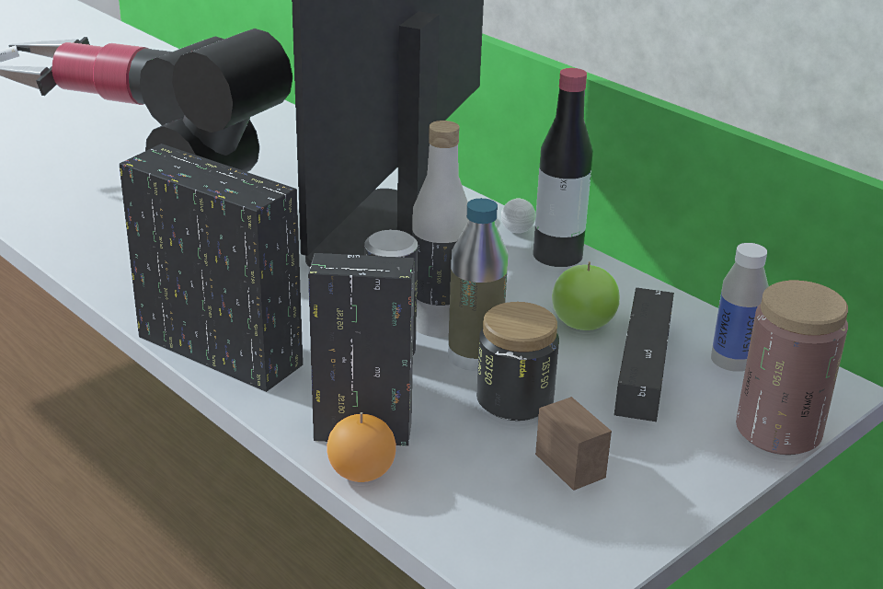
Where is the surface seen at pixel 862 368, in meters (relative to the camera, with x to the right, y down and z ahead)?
(0.501, 0.088, 1.490)

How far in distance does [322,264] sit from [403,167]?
0.367 m

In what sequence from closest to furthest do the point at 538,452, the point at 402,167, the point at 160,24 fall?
the point at 538,452, the point at 402,167, the point at 160,24

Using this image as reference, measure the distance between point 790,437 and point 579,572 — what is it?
10.38 inches

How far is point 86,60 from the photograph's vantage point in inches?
58.87

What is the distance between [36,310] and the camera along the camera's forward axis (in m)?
2.867

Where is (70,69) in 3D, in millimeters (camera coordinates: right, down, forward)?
(-446, -270, 1503)

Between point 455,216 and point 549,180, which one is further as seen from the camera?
point 549,180

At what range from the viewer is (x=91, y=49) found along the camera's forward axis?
1504mm

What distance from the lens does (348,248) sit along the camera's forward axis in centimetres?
148.5

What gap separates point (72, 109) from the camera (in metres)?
1.843

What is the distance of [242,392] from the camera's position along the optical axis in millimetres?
1245

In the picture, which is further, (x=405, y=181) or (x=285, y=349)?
(x=405, y=181)

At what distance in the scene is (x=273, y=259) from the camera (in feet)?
3.893

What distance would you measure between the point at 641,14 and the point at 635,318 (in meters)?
2.527

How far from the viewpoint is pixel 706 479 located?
1147mm

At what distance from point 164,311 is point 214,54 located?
0.269m

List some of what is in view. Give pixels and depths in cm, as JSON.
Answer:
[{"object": "ball", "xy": [518, 215], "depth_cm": 152.2}, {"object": "bottle", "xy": [475, 281], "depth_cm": 123.4}]
